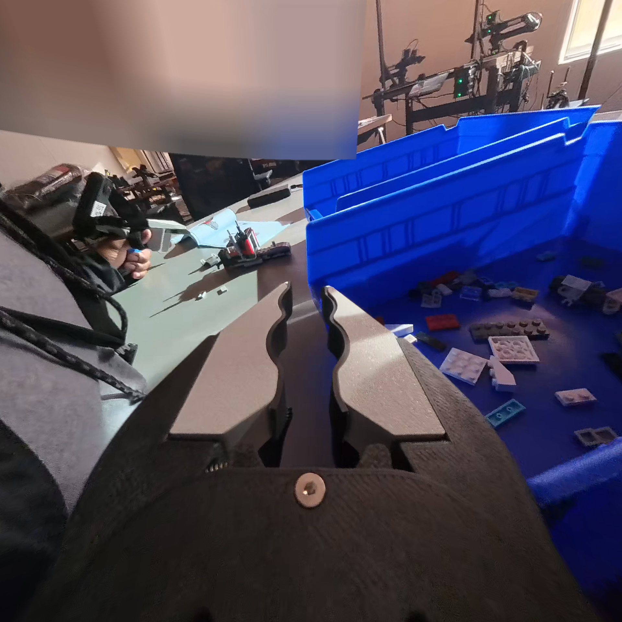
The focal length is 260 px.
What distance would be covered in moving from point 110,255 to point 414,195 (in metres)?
0.538

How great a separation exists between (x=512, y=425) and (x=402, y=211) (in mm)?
178

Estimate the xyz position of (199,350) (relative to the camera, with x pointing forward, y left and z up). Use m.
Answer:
(0.089, 0.038, -0.013)

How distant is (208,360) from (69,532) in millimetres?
45

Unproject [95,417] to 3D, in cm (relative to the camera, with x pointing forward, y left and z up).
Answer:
(22.7, 18.8, -9.3)

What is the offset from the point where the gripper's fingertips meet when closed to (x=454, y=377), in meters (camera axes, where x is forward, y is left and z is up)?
(0.035, -0.104, -0.063)

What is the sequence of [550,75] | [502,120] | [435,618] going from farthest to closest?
1. [550,75]
2. [502,120]
3. [435,618]

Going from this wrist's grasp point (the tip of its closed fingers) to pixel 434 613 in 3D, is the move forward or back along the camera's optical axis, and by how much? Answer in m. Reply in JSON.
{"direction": "back", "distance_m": 0.115}

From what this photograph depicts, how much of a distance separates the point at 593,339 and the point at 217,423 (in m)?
0.251

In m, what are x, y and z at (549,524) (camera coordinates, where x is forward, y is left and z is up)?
(0.116, -0.106, -0.095)

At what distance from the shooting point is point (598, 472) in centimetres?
7.7

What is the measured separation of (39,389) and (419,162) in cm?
56.1

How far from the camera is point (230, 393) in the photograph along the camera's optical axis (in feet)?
0.241

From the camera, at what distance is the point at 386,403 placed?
72mm

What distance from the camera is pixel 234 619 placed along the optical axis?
0.121ft

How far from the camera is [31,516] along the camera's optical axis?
0.148m

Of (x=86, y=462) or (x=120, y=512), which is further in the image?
(x=86, y=462)

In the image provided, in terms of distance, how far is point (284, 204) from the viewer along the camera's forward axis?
694 millimetres

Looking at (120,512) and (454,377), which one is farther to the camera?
(454,377)

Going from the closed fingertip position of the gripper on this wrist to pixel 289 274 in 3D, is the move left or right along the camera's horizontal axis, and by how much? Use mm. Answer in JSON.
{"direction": "left", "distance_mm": 30}

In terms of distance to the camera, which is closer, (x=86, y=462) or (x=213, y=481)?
(x=213, y=481)

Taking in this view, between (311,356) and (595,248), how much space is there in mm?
295

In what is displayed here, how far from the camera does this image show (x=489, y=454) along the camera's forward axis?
6.1 cm

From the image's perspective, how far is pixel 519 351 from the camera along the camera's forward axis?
185 mm

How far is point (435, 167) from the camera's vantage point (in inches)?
10.22

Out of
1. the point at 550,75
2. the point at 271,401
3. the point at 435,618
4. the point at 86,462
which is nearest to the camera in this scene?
the point at 435,618

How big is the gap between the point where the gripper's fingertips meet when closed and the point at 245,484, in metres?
0.114
